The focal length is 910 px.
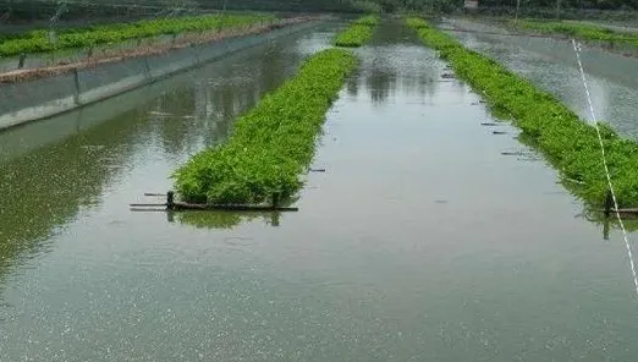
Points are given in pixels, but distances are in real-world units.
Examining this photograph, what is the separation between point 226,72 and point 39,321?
32815 millimetres

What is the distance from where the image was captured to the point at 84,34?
4840 cm

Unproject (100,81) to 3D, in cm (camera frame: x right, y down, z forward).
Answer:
(-726, -331, 3039)

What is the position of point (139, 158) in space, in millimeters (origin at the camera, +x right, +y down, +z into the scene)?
(-3947, -498, 20099)

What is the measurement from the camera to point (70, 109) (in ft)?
88.5

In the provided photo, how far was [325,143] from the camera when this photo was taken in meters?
22.2

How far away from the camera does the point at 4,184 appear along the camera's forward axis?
17.0 meters

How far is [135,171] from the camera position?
1859 centimetres

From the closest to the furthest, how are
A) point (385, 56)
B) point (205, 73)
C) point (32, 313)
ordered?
1. point (32, 313)
2. point (205, 73)
3. point (385, 56)

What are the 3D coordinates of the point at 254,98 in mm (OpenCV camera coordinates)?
(-2267, -2916, 32166)

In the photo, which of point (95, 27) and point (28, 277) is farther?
point (95, 27)

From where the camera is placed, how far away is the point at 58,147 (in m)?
21.1

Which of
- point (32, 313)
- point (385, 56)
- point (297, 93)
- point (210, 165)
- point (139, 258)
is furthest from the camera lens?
point (385, 56)

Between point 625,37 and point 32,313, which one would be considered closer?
point 32,313

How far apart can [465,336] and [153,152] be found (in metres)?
12.7

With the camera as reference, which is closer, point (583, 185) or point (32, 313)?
point (32, 313)

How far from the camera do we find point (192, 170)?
51.8 feet

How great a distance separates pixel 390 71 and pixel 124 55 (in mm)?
13349

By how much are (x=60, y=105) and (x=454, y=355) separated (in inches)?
781

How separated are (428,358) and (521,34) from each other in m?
62.4

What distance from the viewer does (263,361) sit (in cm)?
900

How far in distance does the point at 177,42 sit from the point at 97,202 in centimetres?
3364

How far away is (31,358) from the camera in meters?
8.98
